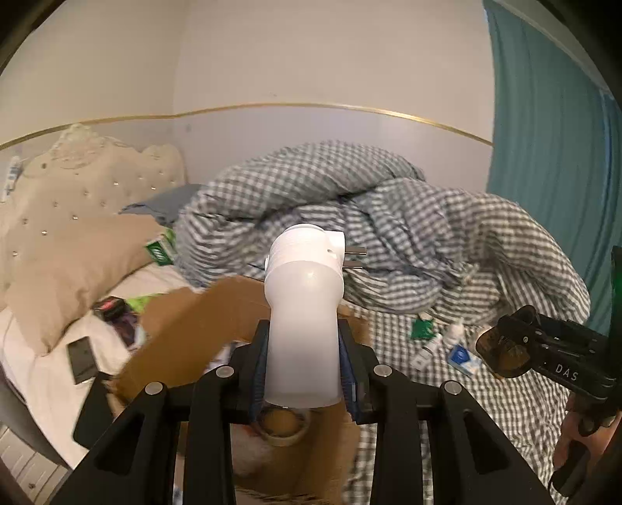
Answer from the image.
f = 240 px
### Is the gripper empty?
No, it's holding something

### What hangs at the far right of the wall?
A teal curtain

### Let me check the distance from the tape roll near <282, 427> to the open cardboard box near <187, 330>. Tell me briefly.
Best guess: 205 mm.

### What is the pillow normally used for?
It supports the head while someone sleeps or rests.

### Which is closer: pixel <189, 247>, the open cardboard box near <187, 330>? Answer in a sentence.
The open cardboard box near <187, 330> is closer to the camera.

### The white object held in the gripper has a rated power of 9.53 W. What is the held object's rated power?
9.53 W

### As seen in the photo, which lies farther from the camera: the tape roll near <282, 427> or pixel <160, 237>? Answer in a sentence.
I think pixel <160, 237>.

